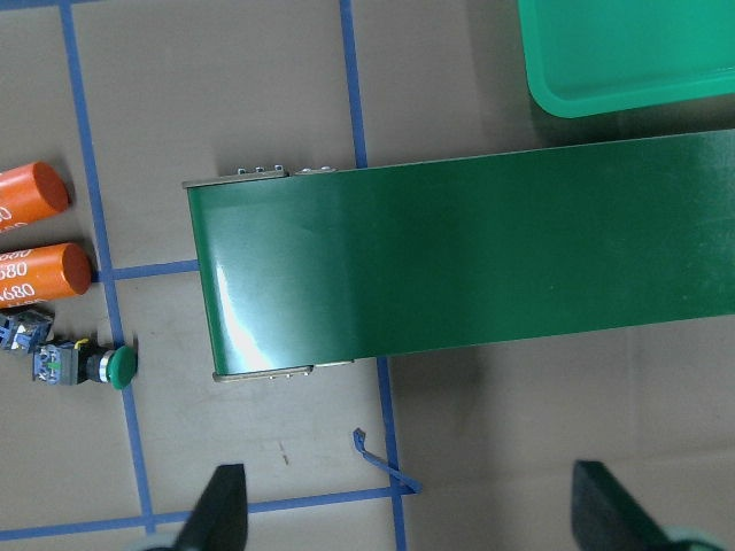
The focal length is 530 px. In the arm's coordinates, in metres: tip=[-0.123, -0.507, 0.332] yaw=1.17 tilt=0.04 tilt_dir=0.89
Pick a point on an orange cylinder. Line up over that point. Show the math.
Orange cylinder: at (52, 272)
Where the gripper would land: (374, 312)
Offset right in the image ≈ -0.264 m
Offset up in the image ≈ 0.033 m
Image right, in the arm's axes = (cos(yaw), sin(yaw)) = (cos(1.17), sin(1.17)) = (0.390, 0.921)
Image up, in the arm's axes = (-sin(yaw), cos(yaw)) = (-0.921, 0.390)
Move = offset right × image right + offset up × image up = -0.264 × (0.390, 0.921) + 0.033 × (-0.921, 0.390) = (-0.133, -0.230) m
New position = tip + move = (-0.123, -0.507) + (-0.133, -0.230) = (-0.256, -0.737) m
Length of the move = √((-0.133)² + (-0.230)²) = 0.266 m
Lined up before moving (within 0.02 m)? 0.266 ≥ 0.02, so no
